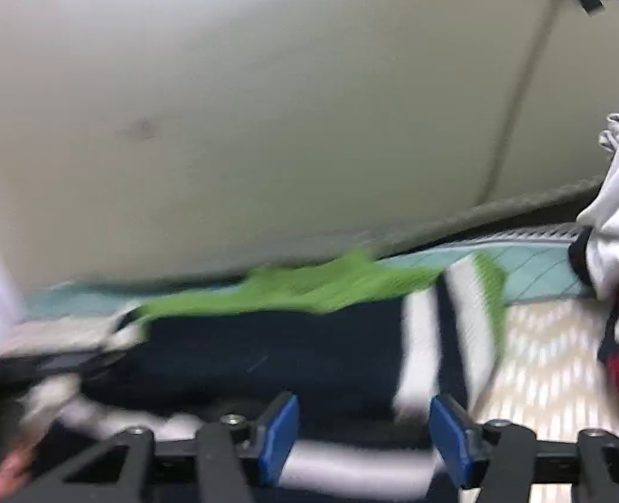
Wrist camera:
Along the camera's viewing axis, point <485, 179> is 15.6 inches out.
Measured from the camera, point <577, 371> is 8.5 inches away.
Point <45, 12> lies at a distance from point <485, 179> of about 25.0 inches.
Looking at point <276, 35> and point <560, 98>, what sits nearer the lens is point <560, 98>.
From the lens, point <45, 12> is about 18.9 inches away.
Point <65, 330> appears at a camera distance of 24.7 inches.
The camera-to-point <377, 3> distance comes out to 14.1 inches.
